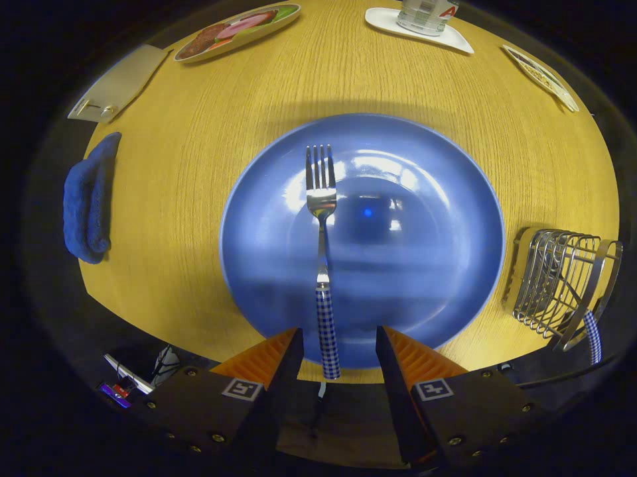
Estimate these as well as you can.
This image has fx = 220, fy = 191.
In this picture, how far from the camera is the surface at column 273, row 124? That's 16.4 cm.
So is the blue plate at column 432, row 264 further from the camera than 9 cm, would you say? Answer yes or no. Yes.
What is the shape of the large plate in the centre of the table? Round
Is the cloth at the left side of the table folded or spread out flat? The cloth is folded.
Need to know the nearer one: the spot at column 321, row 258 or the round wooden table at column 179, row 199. The spot at column 321, row 258 is nearer.
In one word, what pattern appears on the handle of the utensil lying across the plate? Checkered
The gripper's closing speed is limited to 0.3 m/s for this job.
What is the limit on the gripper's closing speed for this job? The gripper's closing speed is limited to 0.3 m/s.
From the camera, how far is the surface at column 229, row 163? 17.4 cm or so.
